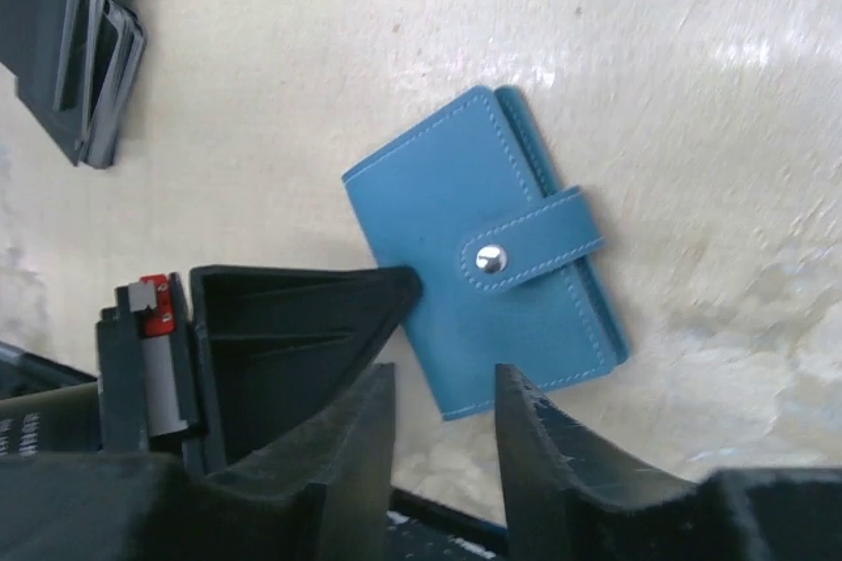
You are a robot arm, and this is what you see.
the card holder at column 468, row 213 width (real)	6.7 cm.
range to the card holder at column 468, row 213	19.9 cm.
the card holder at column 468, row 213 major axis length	10.5 cm.
